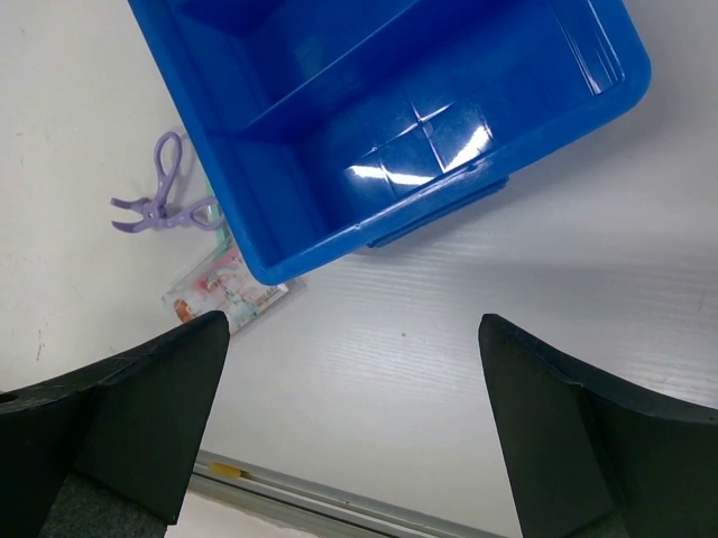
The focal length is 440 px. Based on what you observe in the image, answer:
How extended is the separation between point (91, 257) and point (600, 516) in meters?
0.47

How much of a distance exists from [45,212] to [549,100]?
1.542ft

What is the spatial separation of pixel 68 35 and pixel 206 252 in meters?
0.23

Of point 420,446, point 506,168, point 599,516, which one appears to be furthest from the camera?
point 420,446

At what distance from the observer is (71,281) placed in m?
0.44

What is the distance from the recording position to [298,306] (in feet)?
1.09

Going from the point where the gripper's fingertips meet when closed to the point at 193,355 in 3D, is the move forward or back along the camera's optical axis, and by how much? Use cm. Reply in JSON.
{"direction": "back", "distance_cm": 2.8}

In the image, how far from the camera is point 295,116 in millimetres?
263

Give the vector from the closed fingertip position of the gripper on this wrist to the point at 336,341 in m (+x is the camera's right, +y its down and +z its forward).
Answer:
(-0.019, 0.036, 0.175)

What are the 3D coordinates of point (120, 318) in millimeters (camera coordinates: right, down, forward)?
(-239, 51, 420)

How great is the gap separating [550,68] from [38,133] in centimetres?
45.8

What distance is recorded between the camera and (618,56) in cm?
15.7

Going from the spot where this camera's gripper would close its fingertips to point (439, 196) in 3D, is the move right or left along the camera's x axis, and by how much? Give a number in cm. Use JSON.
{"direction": "right", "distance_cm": 3.7}

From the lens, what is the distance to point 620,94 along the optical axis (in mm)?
158

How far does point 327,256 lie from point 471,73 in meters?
0.14

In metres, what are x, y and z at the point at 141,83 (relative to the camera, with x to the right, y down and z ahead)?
(-0.186, -0.150, 0.358)

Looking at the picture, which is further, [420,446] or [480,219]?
[420,446]

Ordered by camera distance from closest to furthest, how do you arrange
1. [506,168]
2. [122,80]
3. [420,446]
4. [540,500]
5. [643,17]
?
[540,500], [506,168], [643,17], [420,446], [122,80]

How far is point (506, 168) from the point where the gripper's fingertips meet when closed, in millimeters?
91

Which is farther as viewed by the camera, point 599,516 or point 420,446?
point 420,446

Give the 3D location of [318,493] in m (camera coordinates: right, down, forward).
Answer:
(-0.042, 0.187, 0.359)

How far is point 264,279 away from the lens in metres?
0.24

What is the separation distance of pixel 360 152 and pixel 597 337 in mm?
182

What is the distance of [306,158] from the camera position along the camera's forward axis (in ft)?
0.99

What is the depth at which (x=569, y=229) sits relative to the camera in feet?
0.81

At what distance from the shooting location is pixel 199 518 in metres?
0.41
